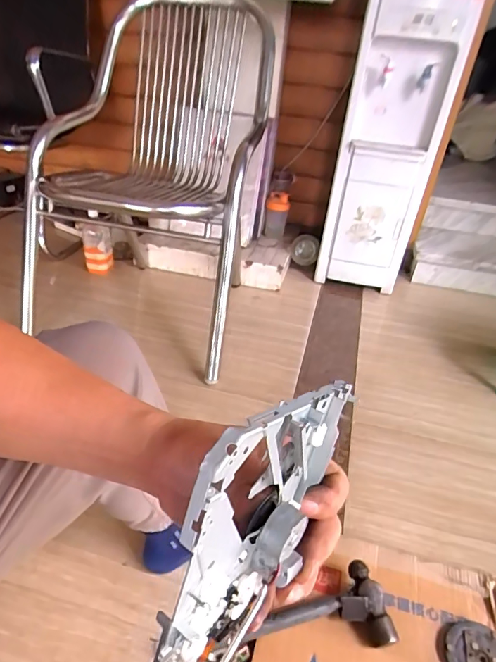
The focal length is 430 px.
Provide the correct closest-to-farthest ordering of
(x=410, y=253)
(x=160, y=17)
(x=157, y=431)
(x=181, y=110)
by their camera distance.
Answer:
1. (x=157, y=431)
2. (x=160, y=17)
3. (x=181, y=110)
4. (x=410, y=253)

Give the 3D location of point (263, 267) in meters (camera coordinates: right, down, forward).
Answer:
(0.053, -0.219, 1.565)

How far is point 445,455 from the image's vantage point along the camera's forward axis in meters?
0.992

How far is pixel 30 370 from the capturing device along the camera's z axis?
1.026 feet

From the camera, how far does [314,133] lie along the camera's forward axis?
1.840 m

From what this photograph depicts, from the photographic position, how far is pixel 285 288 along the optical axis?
5.342 feet

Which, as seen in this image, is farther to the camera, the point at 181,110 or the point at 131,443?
the point at 181,110

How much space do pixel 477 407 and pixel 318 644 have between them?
789 millimetres

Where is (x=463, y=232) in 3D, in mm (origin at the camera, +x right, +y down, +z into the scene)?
(985, -443, 2055)

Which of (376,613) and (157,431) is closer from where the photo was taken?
(157,431)

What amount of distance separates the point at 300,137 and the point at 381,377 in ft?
3.652

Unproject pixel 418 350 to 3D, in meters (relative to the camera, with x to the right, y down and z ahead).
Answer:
(0.541, 0.065, 1.390)

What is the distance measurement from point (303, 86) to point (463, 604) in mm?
1823

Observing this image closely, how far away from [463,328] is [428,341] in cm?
19.5

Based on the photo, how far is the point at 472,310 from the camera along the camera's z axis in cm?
167.6

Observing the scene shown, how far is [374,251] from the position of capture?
161.7 cm

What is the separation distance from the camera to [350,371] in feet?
4.147

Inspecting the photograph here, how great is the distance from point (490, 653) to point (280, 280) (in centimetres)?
118.8

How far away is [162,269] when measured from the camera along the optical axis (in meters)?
1.635

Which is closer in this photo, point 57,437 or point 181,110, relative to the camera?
point 57,437

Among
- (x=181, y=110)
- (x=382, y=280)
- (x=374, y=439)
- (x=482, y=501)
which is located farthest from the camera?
(x=382, y=280)

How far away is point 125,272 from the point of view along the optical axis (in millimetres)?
1622

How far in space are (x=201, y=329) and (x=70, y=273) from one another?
0.600 meters
